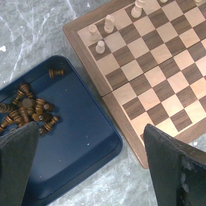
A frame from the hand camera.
How far ahead along the tool axis is the square wooden chessboard at pixel (191, 86) from the TCP?
[a] 85 mm
[b] 272 mm
[c] 48 mm
[d] 152 mm
[d]
What's the left-right separation from the fingertips to the square wooden chessboard at pixel (191, 86)?
[a] right: 170 mm
[b] left: 170 mm
[a]
How far forward until the jaws are level with the dark blue square tray at pixel (88, 141)?
[a] 316 mm
[b] 156 mm
[c] 77 mm
[d] 38 mm
[c]
Estimate how far the dark blue square tray at pixel (88, 141) sits to the left or right of the gripper tips.
Left: 12 mm.
